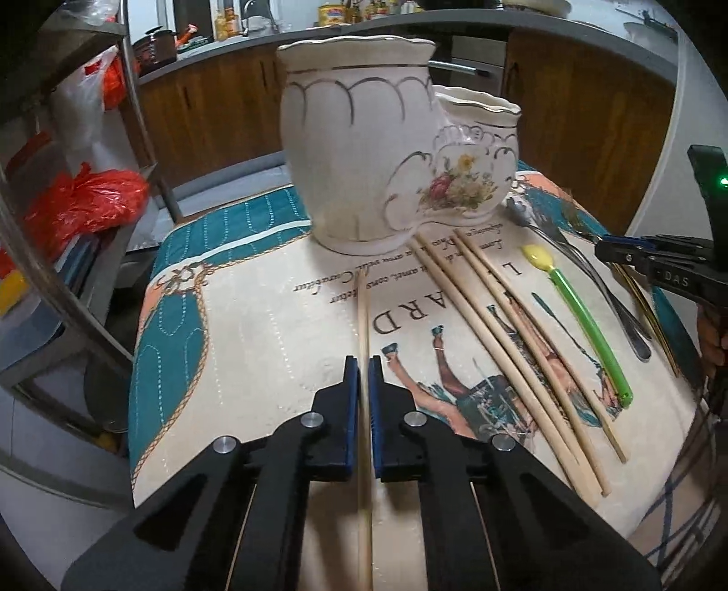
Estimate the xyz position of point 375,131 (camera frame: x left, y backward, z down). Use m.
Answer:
(-0.007, -0.111, -0.076)

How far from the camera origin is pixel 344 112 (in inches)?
4.12

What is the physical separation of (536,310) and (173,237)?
0.28 m

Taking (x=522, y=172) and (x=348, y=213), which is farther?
(x=522, y=172)

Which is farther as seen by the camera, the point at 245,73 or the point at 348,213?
the point at 245,73

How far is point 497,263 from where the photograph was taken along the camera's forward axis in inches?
6.90

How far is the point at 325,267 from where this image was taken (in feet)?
0.57

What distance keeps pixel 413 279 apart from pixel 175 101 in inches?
59.77

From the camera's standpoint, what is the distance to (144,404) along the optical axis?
0.363 ft

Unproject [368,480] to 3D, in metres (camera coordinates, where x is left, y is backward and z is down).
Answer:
(-0.003, -0.096, 0.074)

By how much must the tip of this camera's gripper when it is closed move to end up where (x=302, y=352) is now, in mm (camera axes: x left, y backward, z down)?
(28, -5, -8)

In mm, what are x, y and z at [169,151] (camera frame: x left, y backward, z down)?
(1005, -1060, -773)

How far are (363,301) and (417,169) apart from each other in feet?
0.26

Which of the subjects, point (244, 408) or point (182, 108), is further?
point (182, 108)

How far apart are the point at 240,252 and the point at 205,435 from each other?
125 mm

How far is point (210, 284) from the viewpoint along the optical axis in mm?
166

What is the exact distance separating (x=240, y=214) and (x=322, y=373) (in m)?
0.16

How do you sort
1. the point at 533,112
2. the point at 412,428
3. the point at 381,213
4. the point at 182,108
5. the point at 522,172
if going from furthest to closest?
the point at 182,108, the point at 533,112, the point at 522,172, the point at 381,213, the point at 412,428

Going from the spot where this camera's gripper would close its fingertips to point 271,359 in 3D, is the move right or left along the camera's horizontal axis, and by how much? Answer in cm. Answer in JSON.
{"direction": "left", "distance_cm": 4.4}

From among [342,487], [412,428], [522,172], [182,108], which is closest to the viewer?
[412,428]

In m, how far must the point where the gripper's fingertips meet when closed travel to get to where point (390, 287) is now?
0.06

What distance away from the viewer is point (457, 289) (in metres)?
0.16

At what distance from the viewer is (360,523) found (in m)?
0.08

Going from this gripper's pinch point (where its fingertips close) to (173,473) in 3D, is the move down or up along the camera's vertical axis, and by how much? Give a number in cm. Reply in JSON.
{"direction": "down", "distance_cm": 4.8}

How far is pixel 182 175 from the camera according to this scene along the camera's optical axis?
1205mm

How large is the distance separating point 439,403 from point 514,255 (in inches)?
5.03

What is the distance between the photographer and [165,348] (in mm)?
135
